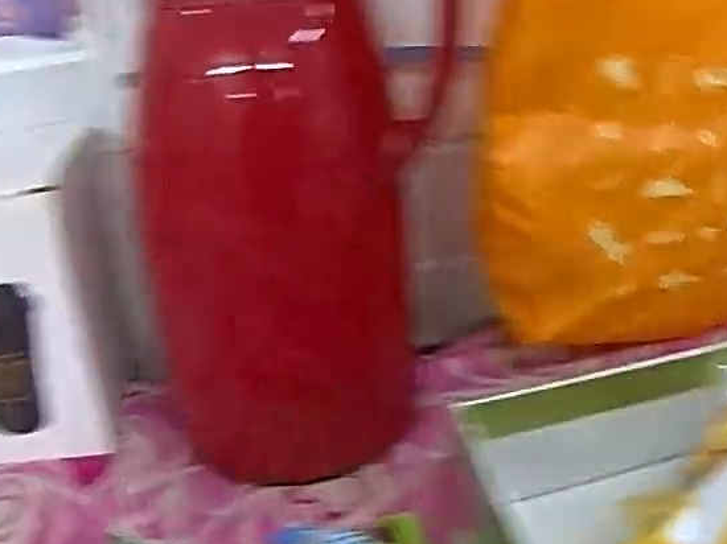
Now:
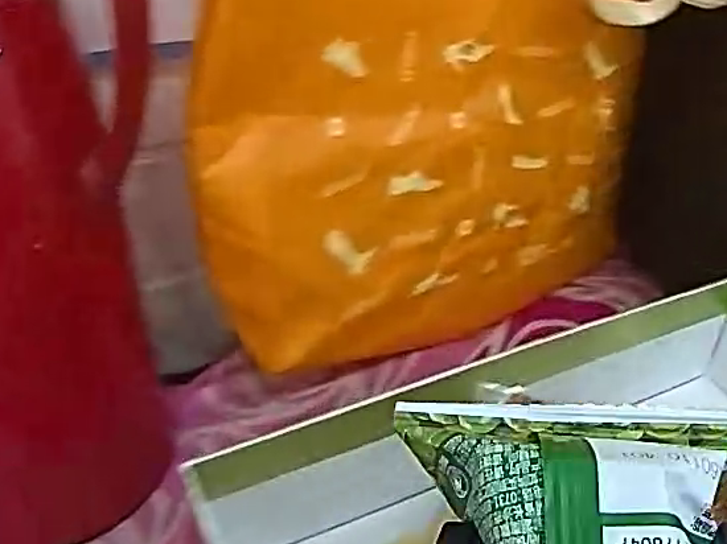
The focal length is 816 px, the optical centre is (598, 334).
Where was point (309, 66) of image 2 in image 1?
[591, 76]
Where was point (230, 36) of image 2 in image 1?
[528, 42]
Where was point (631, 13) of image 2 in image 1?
out of view
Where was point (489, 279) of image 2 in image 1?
[723, 283]
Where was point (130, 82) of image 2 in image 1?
[445, 68]
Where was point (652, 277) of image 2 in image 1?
out of view
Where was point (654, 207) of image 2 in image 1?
out of view
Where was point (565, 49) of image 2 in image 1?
out of view
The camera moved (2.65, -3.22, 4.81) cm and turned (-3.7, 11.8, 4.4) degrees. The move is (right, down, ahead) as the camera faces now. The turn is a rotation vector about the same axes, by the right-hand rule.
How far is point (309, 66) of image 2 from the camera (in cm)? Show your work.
Same point in image 1: (591, 76)
Lens distortion: too large to triangulate
Depth by eye ≈ 29.2 cm
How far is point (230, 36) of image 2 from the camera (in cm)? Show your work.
Same point in image 1: (528, 42)
Lens distortion: too large to triangulate
Depth by eye ≈ 25.1 cm
